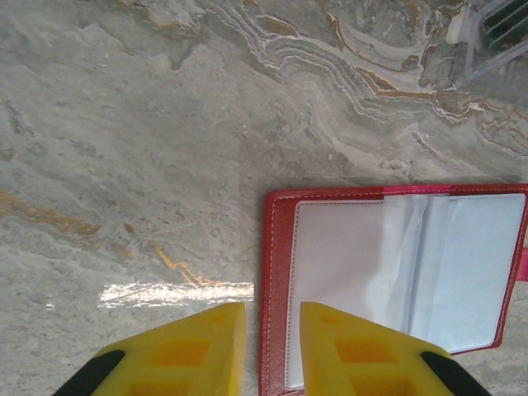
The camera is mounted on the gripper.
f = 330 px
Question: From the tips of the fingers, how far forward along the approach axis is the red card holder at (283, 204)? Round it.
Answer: 5 centimeters

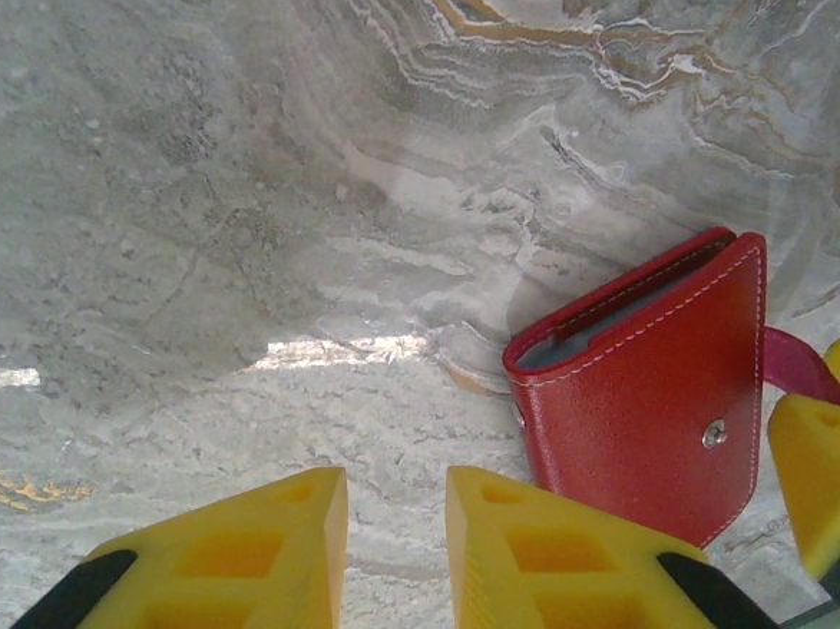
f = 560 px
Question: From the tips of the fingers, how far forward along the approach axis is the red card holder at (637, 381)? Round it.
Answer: 4 centimeters

